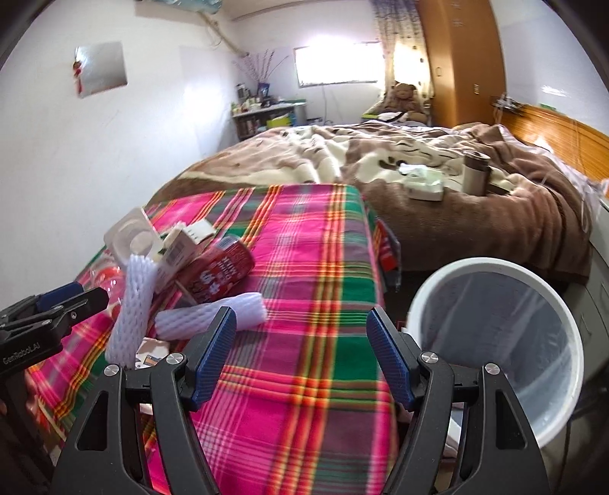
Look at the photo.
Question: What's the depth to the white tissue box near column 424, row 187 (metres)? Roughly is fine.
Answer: Approximately 0.49 m.

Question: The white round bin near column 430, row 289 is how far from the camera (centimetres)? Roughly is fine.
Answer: It's about 21 cm away.

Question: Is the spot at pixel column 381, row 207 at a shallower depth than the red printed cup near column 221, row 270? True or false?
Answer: False

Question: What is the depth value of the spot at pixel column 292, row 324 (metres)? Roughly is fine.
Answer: I'd estimate 0.21 m.

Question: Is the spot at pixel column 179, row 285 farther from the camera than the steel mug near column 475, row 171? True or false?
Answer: False

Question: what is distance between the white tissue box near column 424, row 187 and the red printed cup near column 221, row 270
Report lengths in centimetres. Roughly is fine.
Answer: It's about 50 cm.

